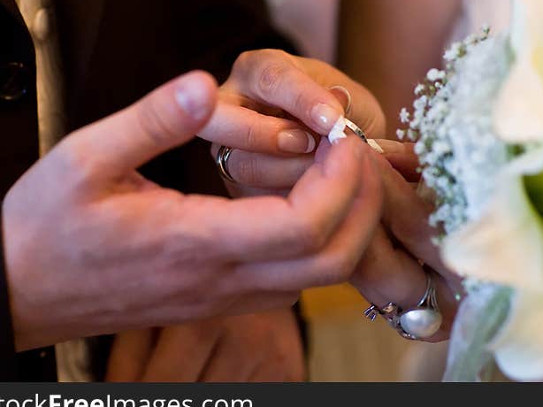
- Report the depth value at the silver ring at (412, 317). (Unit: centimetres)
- 45.7 centimetres.
